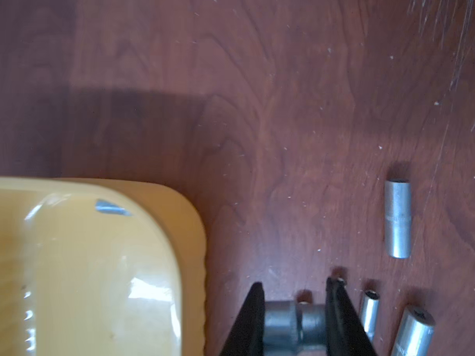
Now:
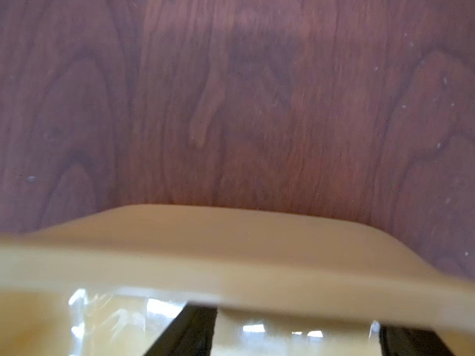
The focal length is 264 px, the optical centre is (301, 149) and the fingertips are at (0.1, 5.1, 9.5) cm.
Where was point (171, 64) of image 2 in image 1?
[84, 106]
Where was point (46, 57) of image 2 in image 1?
[24, 103]
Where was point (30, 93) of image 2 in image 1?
[17, 121]
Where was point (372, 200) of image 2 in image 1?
[185, 173]
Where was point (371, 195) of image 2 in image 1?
[185, 171]
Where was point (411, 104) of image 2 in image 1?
[203, 124]
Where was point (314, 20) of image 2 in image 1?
[152, 82]
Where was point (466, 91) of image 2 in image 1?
[231, 117]
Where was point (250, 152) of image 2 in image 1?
[123, 149]
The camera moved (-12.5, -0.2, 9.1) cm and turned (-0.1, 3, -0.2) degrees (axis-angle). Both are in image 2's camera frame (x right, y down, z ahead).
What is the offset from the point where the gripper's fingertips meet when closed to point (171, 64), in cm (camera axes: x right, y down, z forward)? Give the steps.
In image 1: (84, 106)
Lens distortion: small
With the camera's turn undone = (84, 106) rotated by (0.1, -3, 0.2) degrees = (60, 103)
Disparity in x = 60 - 171 = -111 px
Pixels from centre = 60 - 301 = -241 px
Depth = (focal length * move right - pixels from centre * move ahead) / disparity = (264 * (-12.5) - (-241) * 9.1) / (-111) = (-3300 - (-2193.1)) / (-111) = -1106.9 / (-111) = 10.0 cm
Right of the camera ≈ -4.9 cm
Down from the camera ≈ -3.0 cm
Offset = (right, down, depth) - fingertips = (-4.9, -3.0, 10.0) - (0.1, 5.1, 9.5) = (-5.0, -8.1, 0.5) cm
Is that point where the fingertips would close? no
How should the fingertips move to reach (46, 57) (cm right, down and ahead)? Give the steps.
In image 1: (24, 103)
Lens distortion: small
With the camera's turn undone = (24, 103) rotated by (0.1, -3, 0.2) degrees = (-7, 99)
Disparity in x = -7 - 46 = -53 px
Pixels from centre = -7 - 301 = -308 px
Depth = (focal length * move right - pixels from centre * move ahead) / disparity = (264 * (-12.5) - (-308) * 9.1) / (-53) = (-3300 - (-2802.8)) / (-53) = -497.2 / (-53) = 9.4 cm
Right of the camera ≈ -9.1 cm
Down from the camera ≈ -3.1 cm
Offset = (right, down, depth) - fingertips = (-9.1, -3.1, 9.4) - (0.1, 5.1, 9.5) = (-9.2, -8.2, -0.1) cm
Is that point where the fingertips would close? no
